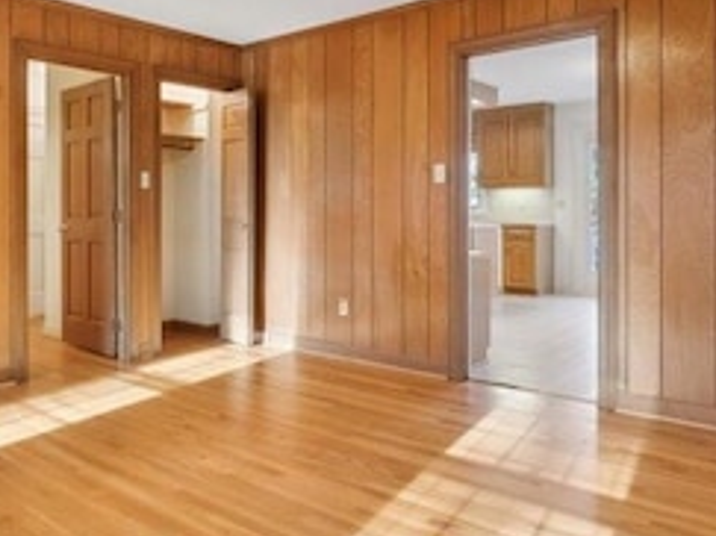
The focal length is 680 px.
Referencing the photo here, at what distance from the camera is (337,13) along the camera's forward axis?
15.8 feet

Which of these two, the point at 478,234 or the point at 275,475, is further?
the point at 478,234

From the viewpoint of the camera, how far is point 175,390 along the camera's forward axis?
13.4ft

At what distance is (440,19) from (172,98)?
275 centimetres

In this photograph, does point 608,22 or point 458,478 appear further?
point 608,22

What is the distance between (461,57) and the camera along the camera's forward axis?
4544mm

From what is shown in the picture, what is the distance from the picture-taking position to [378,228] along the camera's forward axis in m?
4.94

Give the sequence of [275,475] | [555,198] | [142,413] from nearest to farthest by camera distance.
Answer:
1. [275,475]
2. [142,413]
3. [555,198]

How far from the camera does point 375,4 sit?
4.66 meters

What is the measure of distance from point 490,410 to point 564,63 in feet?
14.1

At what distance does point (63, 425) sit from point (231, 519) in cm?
139

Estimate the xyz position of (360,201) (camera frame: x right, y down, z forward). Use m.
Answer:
(-0.05, -0.50, 5.01)

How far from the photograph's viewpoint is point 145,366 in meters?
4.69

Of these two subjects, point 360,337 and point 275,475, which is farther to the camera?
point 360,337

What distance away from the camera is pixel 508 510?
8.79ft

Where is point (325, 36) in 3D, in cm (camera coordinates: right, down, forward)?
(-30, -176, 511)

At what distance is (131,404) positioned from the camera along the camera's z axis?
3.73 meters

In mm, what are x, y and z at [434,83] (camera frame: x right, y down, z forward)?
(438, -1229, 4623)

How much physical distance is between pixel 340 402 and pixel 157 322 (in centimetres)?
183

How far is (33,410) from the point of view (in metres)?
3.53

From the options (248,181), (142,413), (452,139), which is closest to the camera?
(142,413)

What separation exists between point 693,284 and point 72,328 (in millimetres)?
4306

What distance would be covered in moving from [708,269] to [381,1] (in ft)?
8.23
